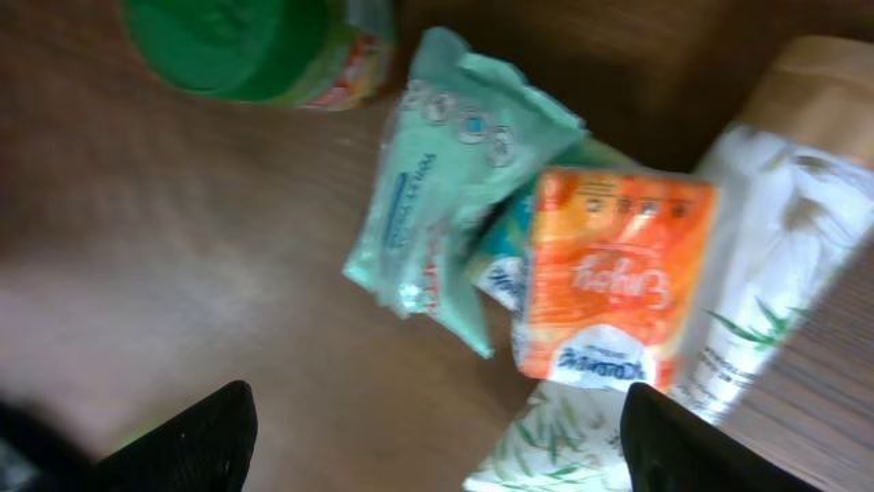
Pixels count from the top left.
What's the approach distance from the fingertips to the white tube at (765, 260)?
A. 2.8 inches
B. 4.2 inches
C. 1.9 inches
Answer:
C
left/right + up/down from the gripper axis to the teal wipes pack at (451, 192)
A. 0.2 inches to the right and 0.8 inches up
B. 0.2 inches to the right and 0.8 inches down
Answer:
A
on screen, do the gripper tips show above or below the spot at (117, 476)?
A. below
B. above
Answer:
B
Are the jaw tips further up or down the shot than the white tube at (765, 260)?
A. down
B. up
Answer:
A
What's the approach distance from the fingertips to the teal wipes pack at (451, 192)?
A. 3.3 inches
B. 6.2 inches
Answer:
A
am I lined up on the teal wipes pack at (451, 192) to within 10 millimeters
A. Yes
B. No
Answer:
B
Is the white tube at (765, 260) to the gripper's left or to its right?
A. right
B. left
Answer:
A
